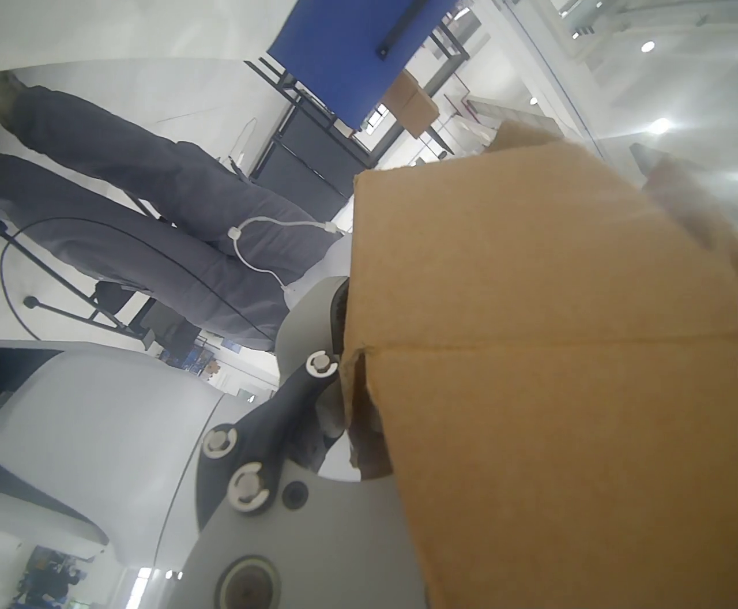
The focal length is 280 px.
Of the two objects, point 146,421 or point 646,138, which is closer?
point 146,421

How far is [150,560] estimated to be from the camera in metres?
0.27

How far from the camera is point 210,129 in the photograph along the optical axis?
2126 mm

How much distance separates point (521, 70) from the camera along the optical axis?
160.35 inches

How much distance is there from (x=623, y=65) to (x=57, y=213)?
6798mm

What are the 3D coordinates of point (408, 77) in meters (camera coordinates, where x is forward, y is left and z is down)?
(0.646, -0.122, -0.550)

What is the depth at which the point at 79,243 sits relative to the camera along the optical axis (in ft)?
1.95

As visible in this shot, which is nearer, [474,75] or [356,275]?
[356,275]

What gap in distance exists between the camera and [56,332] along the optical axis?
4.181ft

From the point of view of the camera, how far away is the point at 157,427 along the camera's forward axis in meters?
0.29

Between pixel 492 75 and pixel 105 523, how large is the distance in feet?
24.28

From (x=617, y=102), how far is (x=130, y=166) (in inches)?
254.60

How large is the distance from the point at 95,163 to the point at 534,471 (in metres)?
1.01

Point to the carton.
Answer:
[547,357]

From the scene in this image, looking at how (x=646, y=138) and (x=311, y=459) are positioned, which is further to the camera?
(x=646, y=138)

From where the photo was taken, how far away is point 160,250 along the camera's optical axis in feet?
2.12

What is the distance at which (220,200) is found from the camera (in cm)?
69.0

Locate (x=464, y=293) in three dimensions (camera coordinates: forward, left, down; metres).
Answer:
(0.075, -0.029, -0.003)
